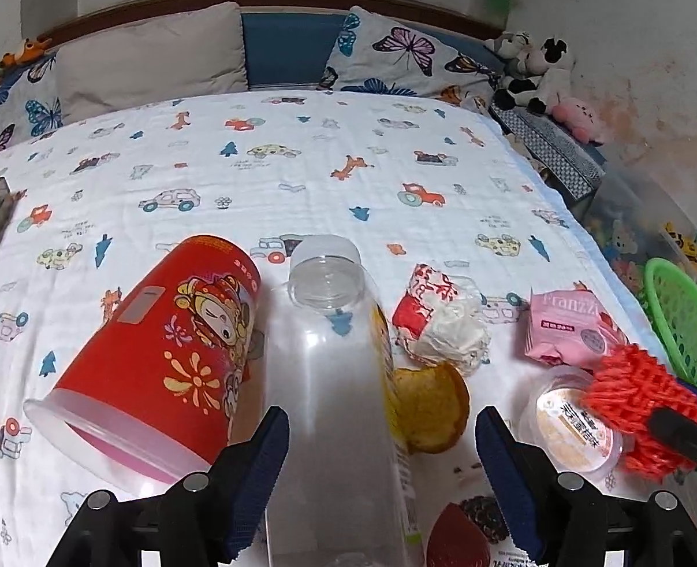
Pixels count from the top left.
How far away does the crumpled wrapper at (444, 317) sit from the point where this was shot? 6.4 inches.
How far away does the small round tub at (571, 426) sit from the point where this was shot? 6.2 inches.
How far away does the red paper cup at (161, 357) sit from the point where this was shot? 4.2 inches.
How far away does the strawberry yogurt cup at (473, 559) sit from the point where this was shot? 4.5 inches.
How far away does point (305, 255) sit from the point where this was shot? 7.3 inches.
